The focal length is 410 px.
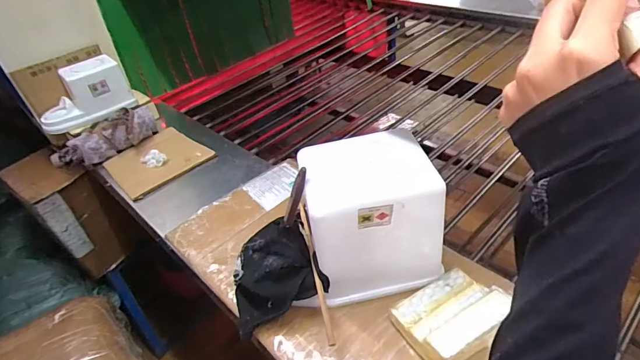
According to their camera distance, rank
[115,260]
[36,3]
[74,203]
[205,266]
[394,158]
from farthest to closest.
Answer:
[115,260], [74,203], [36,3], [205,266], [394,158]

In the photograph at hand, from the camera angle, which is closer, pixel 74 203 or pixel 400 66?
pixel 74 203

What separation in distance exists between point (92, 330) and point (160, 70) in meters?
0.688

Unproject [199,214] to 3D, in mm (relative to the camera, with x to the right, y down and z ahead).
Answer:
(-203, 58, 685)

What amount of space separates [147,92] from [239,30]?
13.26 inches

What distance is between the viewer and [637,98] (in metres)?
0.198

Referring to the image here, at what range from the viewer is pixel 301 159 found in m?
0.501

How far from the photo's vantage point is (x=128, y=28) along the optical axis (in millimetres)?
980

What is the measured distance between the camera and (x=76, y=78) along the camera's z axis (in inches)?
33.39

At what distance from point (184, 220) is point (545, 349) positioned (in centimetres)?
57.9

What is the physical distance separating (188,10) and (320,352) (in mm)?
961

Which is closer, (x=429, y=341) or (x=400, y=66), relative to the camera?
(x=429, y=341)

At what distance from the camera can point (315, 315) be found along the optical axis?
0.509 metres

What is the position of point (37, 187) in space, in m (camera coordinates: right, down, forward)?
(-0.682, 0.018, 0.982)

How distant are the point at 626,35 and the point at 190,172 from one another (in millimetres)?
718

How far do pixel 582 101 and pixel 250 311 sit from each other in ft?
1.463

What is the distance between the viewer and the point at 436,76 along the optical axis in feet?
4.839

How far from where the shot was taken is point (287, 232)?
496 mm

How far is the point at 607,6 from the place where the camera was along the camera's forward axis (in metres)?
0.206

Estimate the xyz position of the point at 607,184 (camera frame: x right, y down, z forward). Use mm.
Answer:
(142, 2, 201)

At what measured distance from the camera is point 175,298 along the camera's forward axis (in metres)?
1.297

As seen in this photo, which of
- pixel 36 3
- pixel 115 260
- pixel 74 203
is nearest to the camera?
pixel 36 3

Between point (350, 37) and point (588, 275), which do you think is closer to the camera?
point (588, 275)
